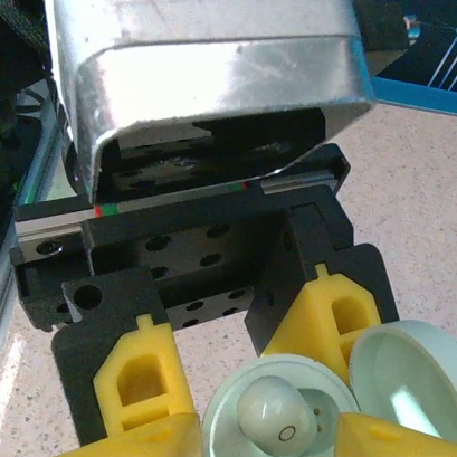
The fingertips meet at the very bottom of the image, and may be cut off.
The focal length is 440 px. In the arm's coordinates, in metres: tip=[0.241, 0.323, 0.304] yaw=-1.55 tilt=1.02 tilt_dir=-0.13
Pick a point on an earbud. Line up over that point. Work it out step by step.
Earbud: pixel (276, 418)
Spot straight below the gripper: (265, 437)
Error right in the picture ≈ 0.002 m
Error up in the picture ≈ 0.004 m
Picture right, in the arm's axes = (cos(yaw), sin(yaw)) = (cos(-1.55), sin(-1.55)) = (0.021, -1.000)
Picture up, in the arm's axes = (-sin(yaw), cos(yaw)) = (1.000, 0.021)
Move = error right · picture right + error up · picture up = 0.002 · (0.021, -1.000) + 0.004 · (1.000, 0.021) = (0.004, -0.002) m
New position = tip + move = (0.241, 0.323) + (0.004, -0.002) = (0.245, 0.321) m
Distance to move = √(0.004² + (-0.002)²) = 0.004 m
Lined up to begin with (within 0.02 m)? 0.004 < 0.02, so yes
